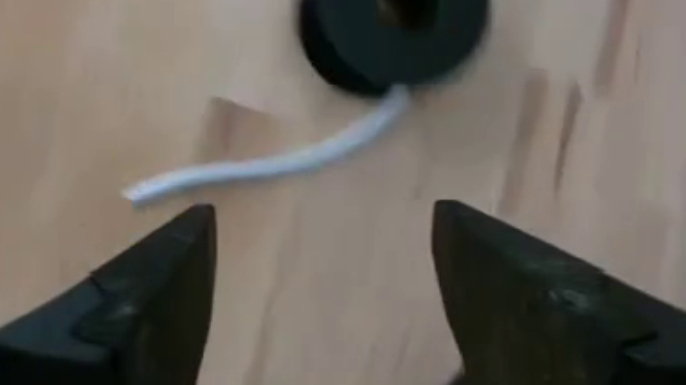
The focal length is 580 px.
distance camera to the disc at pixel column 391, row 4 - 21.8 cm.
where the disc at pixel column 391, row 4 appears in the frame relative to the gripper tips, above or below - Above.
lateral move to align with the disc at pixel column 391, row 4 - 3.7 cm to the right.
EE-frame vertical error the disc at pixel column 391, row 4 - 2.3 cm up.
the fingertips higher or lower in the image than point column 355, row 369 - Higher.
